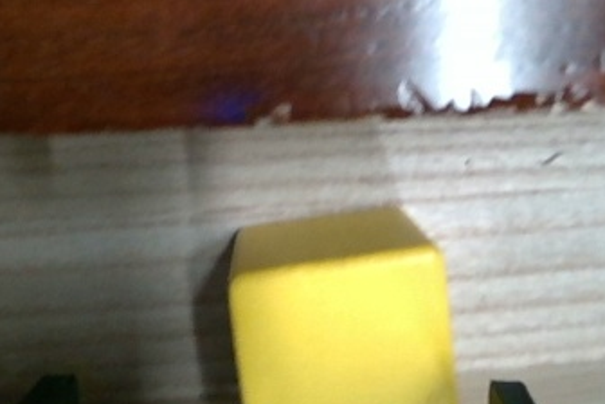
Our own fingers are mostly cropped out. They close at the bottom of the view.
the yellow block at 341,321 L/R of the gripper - Right.
